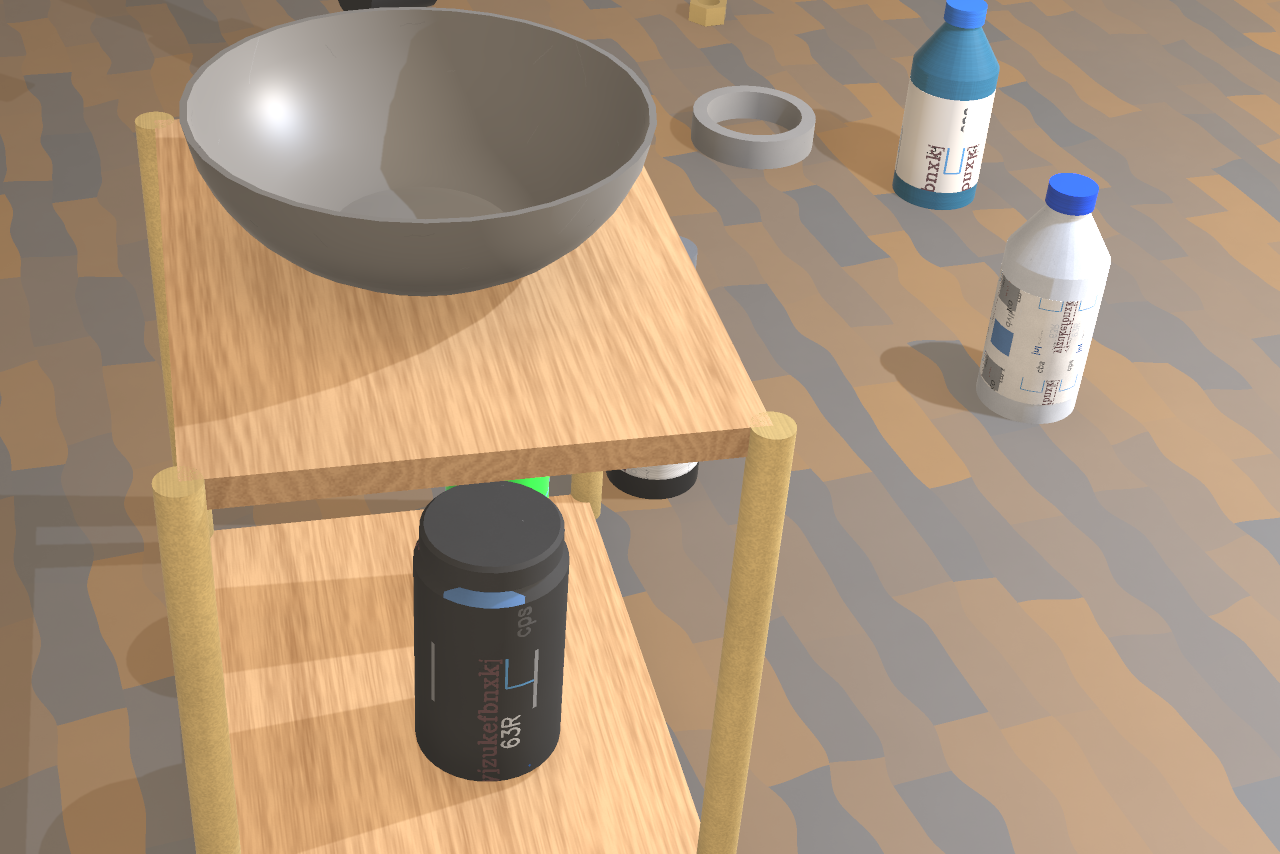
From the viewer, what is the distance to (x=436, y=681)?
33.04 inches

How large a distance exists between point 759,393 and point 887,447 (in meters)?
0.093

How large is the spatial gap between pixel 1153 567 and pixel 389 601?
442mm

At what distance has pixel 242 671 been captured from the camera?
3.033ft

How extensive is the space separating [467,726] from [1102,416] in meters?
0.527

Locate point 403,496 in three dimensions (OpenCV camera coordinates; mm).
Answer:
(-139, 41, 1069)

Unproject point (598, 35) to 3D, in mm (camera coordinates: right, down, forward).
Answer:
(-37, -345, 1605)

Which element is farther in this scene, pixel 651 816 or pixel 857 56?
pixel 857 56

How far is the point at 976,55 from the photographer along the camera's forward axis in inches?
52.22

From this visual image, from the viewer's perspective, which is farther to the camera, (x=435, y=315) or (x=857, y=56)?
(x=857, y=56)

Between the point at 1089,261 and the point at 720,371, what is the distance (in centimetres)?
46.3

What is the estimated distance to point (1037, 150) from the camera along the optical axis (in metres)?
1.480

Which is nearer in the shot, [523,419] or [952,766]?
[523,419]

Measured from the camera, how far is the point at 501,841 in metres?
0.846

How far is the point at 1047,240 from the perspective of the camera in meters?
1.107

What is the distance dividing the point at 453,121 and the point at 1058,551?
0.457m

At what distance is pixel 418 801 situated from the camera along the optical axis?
0.862 metres

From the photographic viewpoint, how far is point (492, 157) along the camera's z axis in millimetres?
826

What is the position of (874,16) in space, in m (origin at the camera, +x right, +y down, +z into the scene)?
(0.216, -0.379, 1.677)

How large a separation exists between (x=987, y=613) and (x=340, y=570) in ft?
1.180

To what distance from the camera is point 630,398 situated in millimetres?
702

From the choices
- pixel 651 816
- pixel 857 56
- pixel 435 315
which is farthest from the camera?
pixel 857 56

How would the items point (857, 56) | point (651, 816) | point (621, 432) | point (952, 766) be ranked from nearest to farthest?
point (621, 432)
point (651, 816)
point (952, 766)
point (857, 56)
